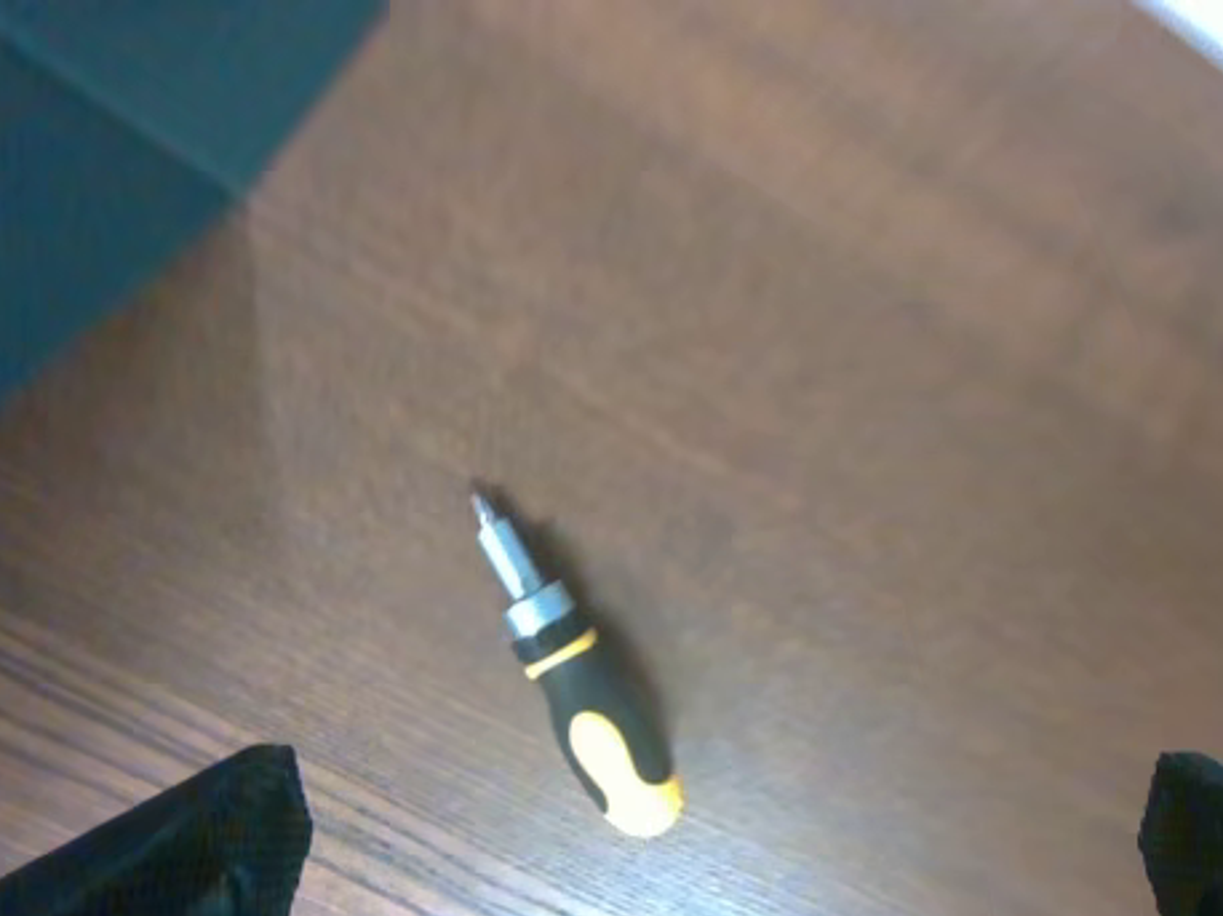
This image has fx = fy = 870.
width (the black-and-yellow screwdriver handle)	2.8cm
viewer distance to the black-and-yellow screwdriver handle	26.5cm
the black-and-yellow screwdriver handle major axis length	7.4cm
